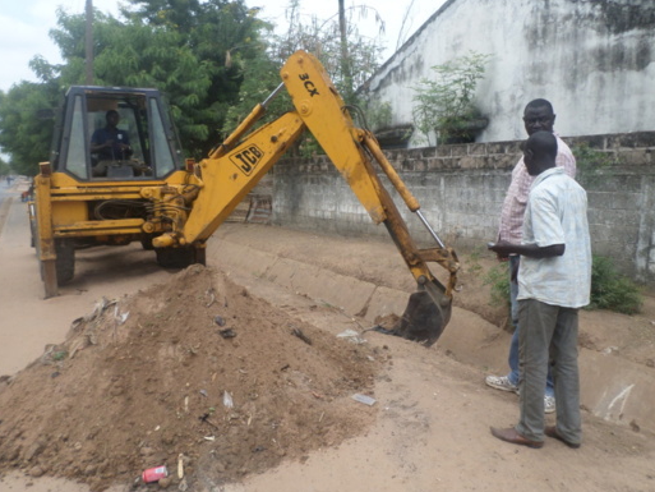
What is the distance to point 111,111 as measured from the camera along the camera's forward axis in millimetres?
7386

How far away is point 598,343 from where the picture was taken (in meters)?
4.40

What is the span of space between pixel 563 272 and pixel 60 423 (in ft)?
9.99

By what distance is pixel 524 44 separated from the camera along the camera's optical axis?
29.1 ft

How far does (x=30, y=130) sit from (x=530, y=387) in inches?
658

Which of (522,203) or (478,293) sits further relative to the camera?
(478,293)

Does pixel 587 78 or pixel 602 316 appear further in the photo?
pixel 587 78

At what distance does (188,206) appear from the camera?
22.7ft

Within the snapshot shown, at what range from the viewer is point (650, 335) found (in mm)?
4353

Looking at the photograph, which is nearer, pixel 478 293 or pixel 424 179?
pixel 478 293

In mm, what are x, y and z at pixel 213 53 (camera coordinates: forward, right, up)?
(14889, -3192, 5411)

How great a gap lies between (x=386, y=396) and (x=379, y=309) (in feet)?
9.04

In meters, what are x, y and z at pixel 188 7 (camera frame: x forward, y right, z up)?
(15.53, -4.08, 6.99)

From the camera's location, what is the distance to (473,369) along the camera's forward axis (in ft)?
15.0

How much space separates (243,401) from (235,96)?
13.0 m

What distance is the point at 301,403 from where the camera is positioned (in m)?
3.37

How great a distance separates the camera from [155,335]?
12.2 feet

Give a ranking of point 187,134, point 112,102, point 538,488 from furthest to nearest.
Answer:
point 187,134, point 112,102, point 538,488

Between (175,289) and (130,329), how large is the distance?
0.51m

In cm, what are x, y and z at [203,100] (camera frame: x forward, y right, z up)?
(1439, -336, 395)

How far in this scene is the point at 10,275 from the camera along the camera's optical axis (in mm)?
8540

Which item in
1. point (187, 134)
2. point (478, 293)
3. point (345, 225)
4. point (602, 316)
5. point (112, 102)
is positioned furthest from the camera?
point (187, 134)

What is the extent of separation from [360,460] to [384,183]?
20.4 feet
